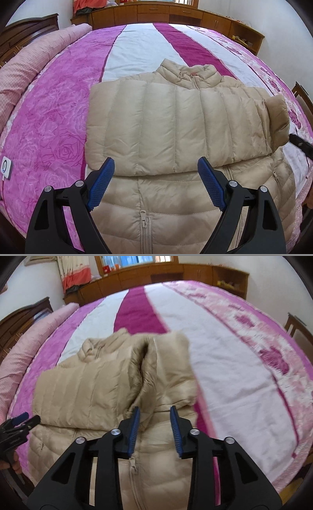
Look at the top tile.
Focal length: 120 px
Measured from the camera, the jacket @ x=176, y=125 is 169 mm away.
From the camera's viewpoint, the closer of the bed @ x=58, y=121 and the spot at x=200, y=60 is the bed @ x=58, y=121.
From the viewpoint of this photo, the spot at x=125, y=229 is 110 mm away.
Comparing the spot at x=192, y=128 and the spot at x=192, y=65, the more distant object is the spot at x=192, y=65.
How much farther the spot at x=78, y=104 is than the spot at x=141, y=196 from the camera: 122 mm.
